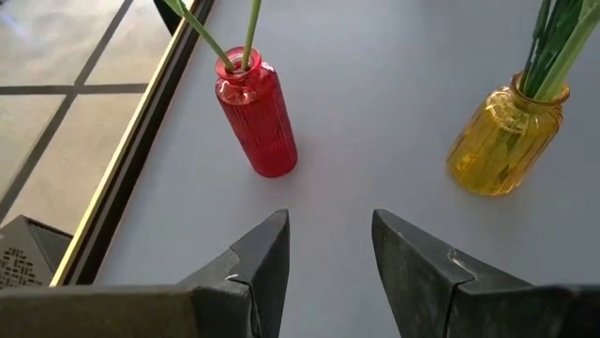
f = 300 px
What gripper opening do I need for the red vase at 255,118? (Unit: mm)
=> The red vase at 255,118 has a width of 49 mm.
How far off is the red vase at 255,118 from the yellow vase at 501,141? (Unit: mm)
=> Measured in 3D, the distance from the yellow vase at 501,141 to the red vase at 255,118 is 195 mm.
